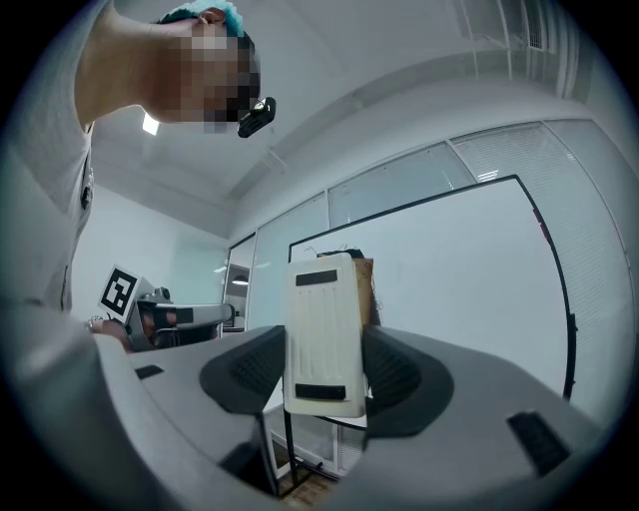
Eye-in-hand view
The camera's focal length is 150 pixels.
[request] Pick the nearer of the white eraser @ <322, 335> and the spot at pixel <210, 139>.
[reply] The white eraser @ <322, 335>
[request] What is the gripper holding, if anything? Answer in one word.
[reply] Eraser
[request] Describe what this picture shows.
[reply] A gripper holds a white eraser-like block with black strips in front of a large whiteboard, while a person with a blurred face stands at the upper left of a pale room.
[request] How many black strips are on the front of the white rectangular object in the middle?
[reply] There are two black strips on it.
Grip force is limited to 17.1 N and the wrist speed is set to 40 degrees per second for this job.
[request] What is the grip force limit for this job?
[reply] 17.1 N
